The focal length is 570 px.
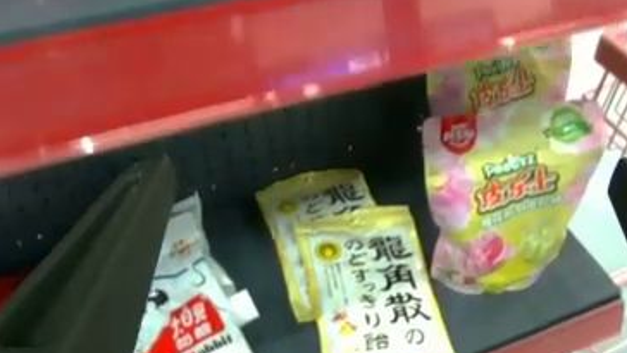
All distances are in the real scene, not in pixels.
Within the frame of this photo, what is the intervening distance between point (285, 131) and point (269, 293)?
182 mm

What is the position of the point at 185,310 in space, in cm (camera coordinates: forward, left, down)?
(53.3, 12.0, 12.6)

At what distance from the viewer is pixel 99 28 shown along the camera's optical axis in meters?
0.201

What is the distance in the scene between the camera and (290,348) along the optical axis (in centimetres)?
54.8

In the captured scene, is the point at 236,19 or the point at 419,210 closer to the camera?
the point at 236,19

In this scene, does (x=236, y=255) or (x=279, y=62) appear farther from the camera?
(x=236, y=255)

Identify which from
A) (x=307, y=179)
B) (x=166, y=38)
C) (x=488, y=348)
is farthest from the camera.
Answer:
(x=307, y=179)

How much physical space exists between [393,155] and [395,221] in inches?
4.96

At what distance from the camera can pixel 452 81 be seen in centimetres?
60.6

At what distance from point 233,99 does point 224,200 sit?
18.82 inches

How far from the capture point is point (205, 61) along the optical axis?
0.693ft

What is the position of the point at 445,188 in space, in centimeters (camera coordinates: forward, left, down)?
(50.6, -11.9, 1.2)

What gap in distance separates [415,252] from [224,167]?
9.24 inches

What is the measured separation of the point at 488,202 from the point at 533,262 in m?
0.100

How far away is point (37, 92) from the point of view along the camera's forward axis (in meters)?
0.200

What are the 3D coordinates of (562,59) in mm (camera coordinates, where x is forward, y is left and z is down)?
(615, -275, -129)

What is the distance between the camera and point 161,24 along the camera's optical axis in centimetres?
20.4

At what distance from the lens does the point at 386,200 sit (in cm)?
67.2

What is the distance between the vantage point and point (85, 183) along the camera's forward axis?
60.5cm

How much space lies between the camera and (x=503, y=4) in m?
0.236

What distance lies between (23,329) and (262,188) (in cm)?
60.7

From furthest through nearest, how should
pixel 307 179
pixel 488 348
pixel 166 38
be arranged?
pixel 307 179 → pixel 488 348 → pixel 166 38

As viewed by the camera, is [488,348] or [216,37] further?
[488,348]
